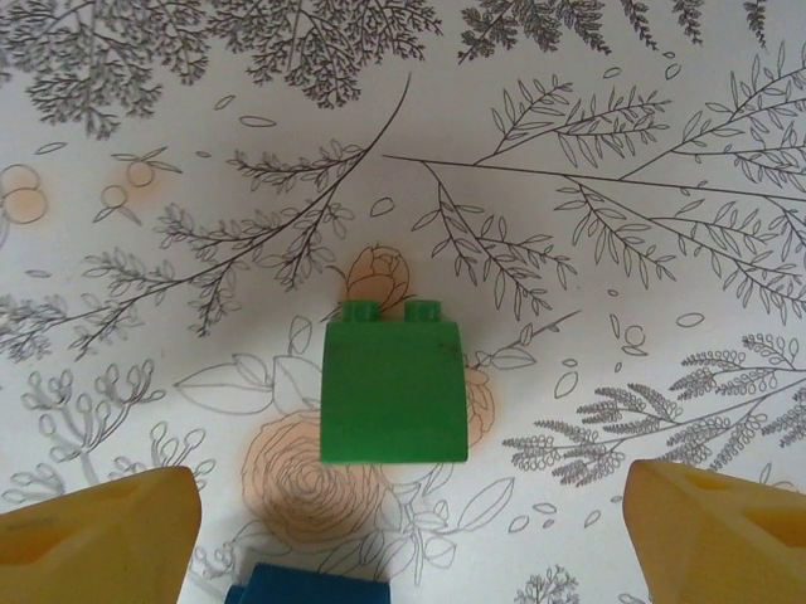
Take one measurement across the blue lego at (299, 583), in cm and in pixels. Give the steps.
True span ≈ 3.8 cm
Endpoints: (246, 583), (387, 583)
Apparent span = 387 − 246 = 141 px
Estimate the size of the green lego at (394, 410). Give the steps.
True span ≈ 3.2 cm
Endpoints: (394, 321), (394, 462)
Apparent span = 462 − 321 = 141 px
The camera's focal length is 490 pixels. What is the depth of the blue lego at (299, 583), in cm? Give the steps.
Depth = focal length × true span ÷ apparent span = 490 × 3.8 ÷ 141 = 13.2 cm
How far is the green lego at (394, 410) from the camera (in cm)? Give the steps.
Depth = focal length × true span ÷ apparent span = 490 × 3.2 ÷ 141 = 11.1 cm
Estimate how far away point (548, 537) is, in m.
0.14
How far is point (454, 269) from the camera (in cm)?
13.3
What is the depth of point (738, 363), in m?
0.14
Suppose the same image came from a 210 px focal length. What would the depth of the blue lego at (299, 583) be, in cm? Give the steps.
Depth = focal length × true span ÷ apparent span = 210 × 3.8 ÷ 141 = 5.7 cm
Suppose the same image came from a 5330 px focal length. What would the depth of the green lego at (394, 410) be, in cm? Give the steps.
Depth = focal length × true span ÷ apparent span = 5330 × 3.2 ÷ 141 = 121.0 cm
